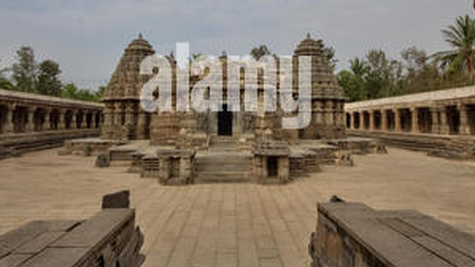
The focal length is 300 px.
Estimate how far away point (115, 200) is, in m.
3.89
